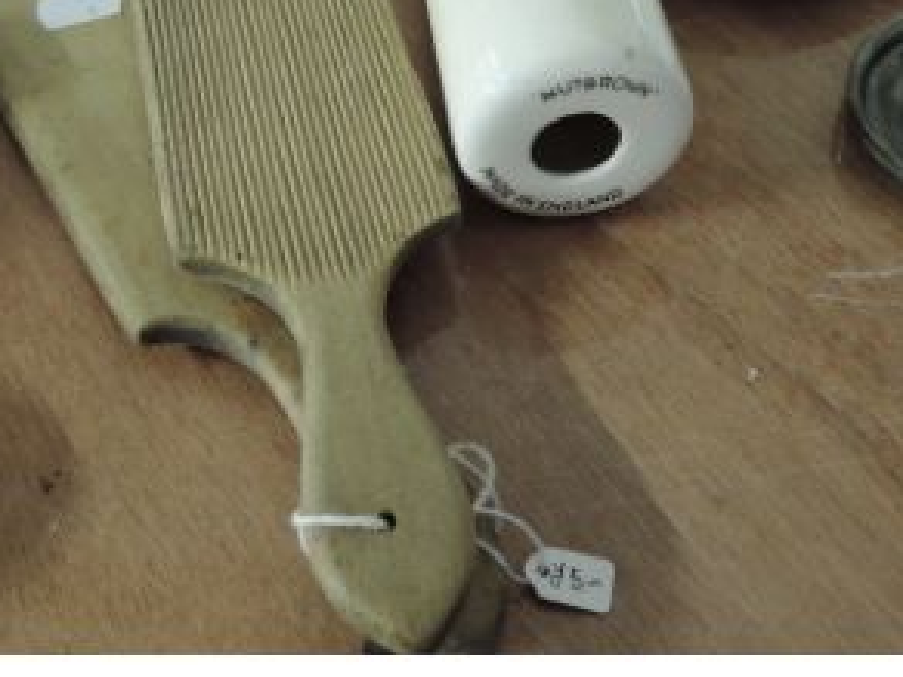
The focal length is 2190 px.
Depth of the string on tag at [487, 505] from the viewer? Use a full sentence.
Measured from the camera, the string on tag at [487, 505] is 592 millimeters away.

